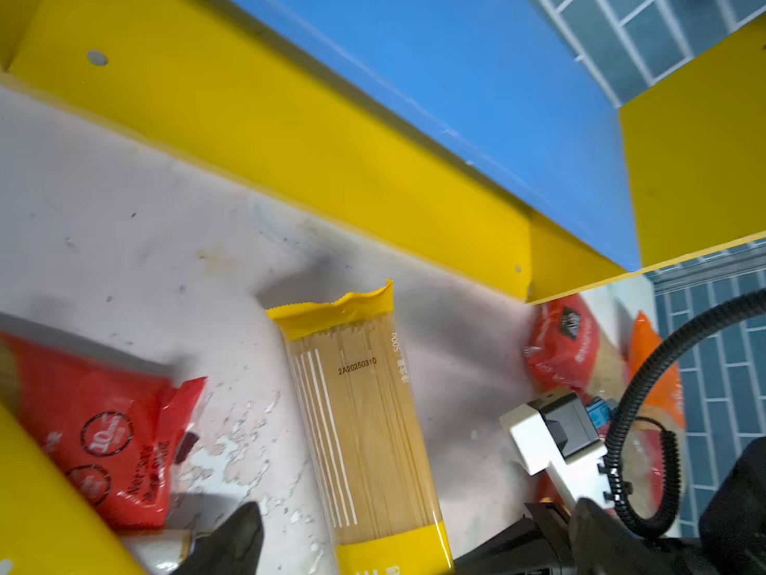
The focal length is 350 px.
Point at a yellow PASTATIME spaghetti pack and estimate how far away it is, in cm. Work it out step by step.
Location: (343, 342)
Endpoints: (312, 459), (421, 434)
Span in pixels = sqrt((421 - 312)**2 + (459 - 434)**2) = 112 px
True span ~ 7.2 cm
Depth = focal length * true span / span in pixels = 350 * 7.2 / 112 = 22.5 cm
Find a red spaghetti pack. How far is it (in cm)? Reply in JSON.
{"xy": [108, 420], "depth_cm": 18.2}
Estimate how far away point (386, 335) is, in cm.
21.8
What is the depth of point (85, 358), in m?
0.200
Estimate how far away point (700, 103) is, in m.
0.354
